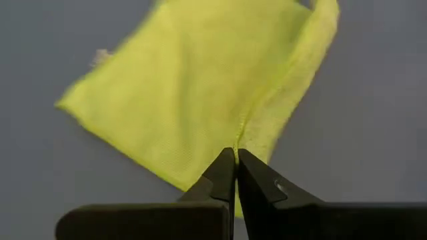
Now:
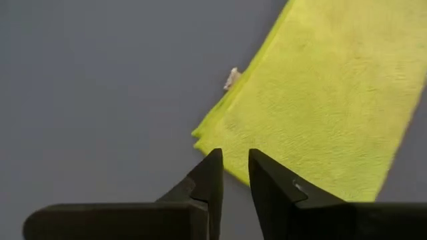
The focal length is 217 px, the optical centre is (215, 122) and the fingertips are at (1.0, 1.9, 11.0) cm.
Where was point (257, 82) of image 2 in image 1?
[126, 61]
